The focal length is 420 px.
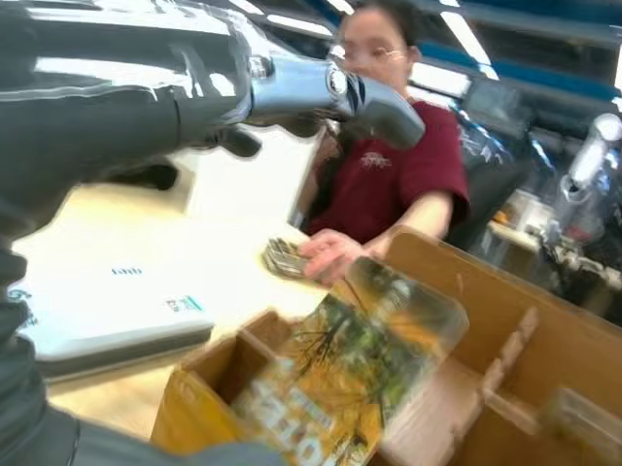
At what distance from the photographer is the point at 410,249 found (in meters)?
0.283

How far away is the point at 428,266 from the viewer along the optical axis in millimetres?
277

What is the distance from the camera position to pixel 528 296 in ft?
0.798

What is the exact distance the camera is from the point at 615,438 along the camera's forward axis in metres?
0.148

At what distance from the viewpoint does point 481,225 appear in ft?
2.700

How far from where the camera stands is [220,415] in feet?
0.527
